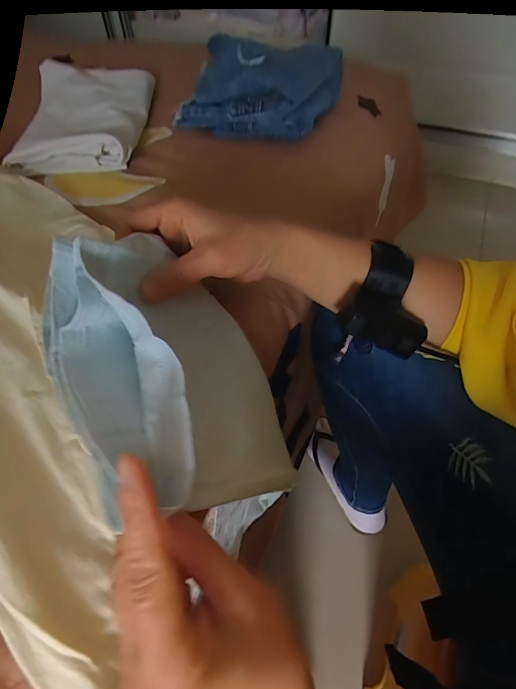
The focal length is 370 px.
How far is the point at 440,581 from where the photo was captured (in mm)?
372

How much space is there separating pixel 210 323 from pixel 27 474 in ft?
0.517

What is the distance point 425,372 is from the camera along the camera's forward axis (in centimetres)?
34.8

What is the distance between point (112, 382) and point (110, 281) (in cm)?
6.2

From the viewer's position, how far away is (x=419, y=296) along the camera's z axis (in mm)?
313

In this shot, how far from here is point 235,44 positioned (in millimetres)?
538

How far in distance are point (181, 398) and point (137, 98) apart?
52.5 centimetres

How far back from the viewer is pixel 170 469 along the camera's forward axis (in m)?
0.183

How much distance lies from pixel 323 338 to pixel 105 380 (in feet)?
0.744

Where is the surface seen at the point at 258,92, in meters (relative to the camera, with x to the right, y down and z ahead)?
(0.000, -0.310, 0.459)

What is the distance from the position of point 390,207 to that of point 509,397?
3.378ft

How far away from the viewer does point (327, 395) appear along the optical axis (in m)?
0.454

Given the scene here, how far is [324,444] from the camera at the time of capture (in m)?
0.716

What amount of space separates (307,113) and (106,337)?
1.323 feet

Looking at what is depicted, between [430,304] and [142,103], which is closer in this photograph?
[430,304]

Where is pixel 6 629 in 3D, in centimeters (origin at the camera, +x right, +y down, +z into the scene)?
(-13.4, 15.1, 19.8)

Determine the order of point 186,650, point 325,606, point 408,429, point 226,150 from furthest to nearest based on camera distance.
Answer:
point 325,606 → point 226,150 → point 408,429 → point 186,650

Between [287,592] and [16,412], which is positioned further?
[287,592]

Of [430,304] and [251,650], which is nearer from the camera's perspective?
[251,650]

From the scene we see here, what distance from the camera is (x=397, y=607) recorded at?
565 mm

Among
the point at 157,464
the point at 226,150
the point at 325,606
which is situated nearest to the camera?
the point at 157,464

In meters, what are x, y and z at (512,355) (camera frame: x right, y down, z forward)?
(0.206, 0.009, 0.302)

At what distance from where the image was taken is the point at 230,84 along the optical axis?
492 mm
